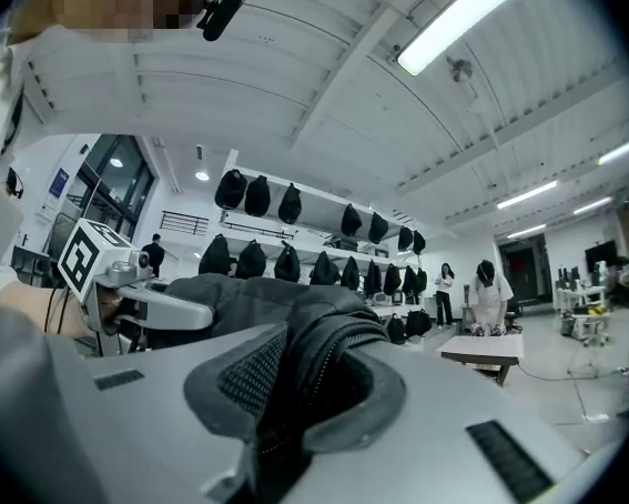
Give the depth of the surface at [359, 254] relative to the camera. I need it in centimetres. ~124.3 cm.
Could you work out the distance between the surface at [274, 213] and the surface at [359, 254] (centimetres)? ~85.8 cm.
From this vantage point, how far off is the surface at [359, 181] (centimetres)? ~260.0 cm.
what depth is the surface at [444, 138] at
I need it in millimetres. ~1555 mm.
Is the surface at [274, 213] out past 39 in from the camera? Yep.
